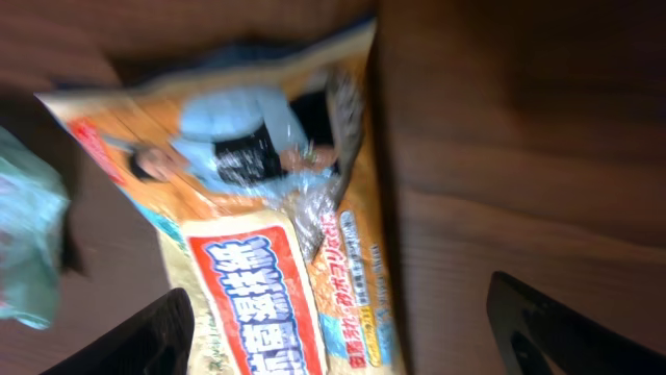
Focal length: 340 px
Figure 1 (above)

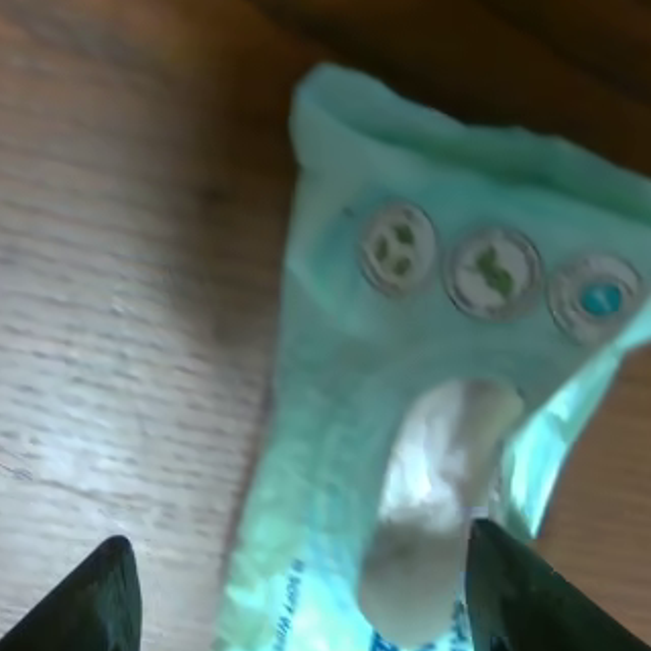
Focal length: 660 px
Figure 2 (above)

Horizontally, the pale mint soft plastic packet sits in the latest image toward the right.
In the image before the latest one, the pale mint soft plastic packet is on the left.
